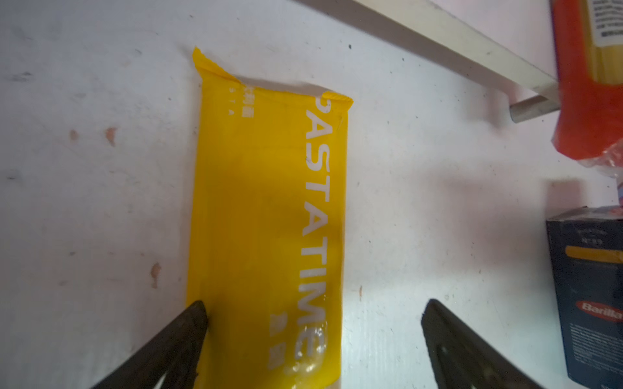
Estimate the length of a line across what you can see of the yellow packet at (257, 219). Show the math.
Real size ≈ 7.8 cm
Opposite edges: (192, 218), (343, 222)
Size in the image = √((343 - 192)² + (222 - 218)²) = 151 px
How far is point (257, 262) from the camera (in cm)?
9.8
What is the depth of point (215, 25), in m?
0.124
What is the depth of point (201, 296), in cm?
10.0
